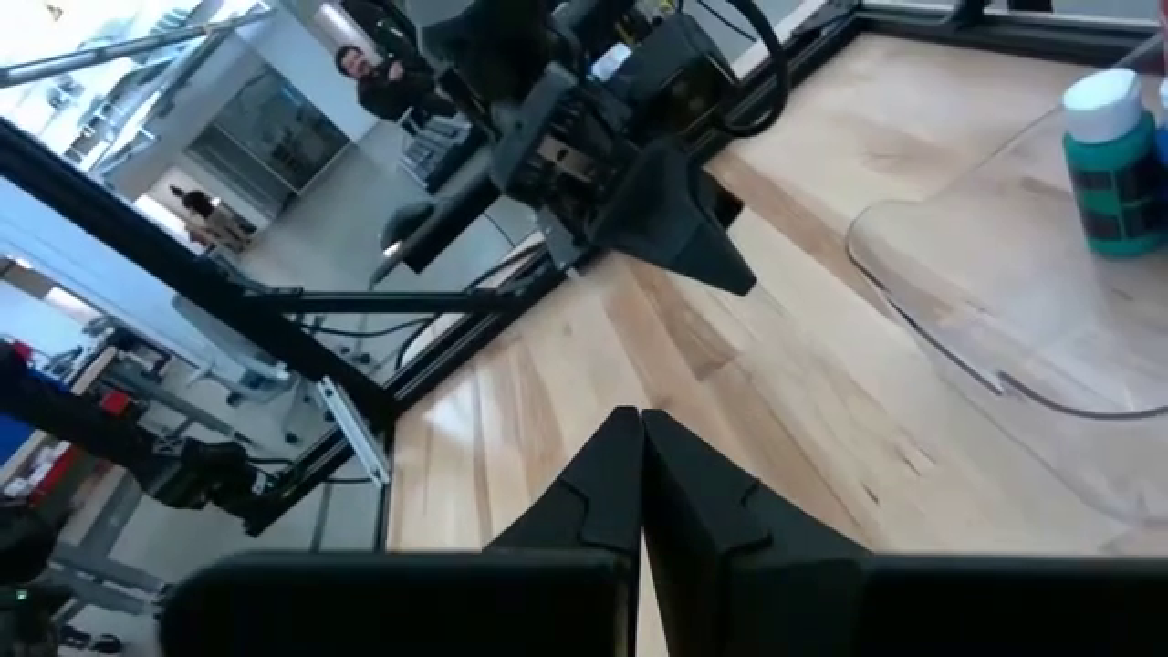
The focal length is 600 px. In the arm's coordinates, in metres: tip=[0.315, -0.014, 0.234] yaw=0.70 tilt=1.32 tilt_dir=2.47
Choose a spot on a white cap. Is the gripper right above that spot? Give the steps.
White cap: at (1101, 99)
Where the gripper would land: below the picture
Offset right in the picture: about 0.178 m
Offset up in the picture: about 0.206 m
Picture right, in the arm's axes = (cos(yaw), sin(yaw)) = (cos(0.70), sin(0.70)) = (0.765, 0.644)
Picture up, in the arm's axes = (-sin(yaw), cos(yaw)) = (-0.644, 0.765)
Move = offset right * picture right + offset up * picture up = 0.178 * (0.765, 0.644) + 0.206 * (-0.644, 0.765) = (0.004, 0.272) m
New position = tip + move = (0.315, -0.014) + (0.004, 0.272) = (0.319, 0.258) m
Length of the move = sqrt(0.004^2 + 0.272^2) = 0.272 m
Lined up (within 0.02 m)? 0.272 >= 0.02, so no
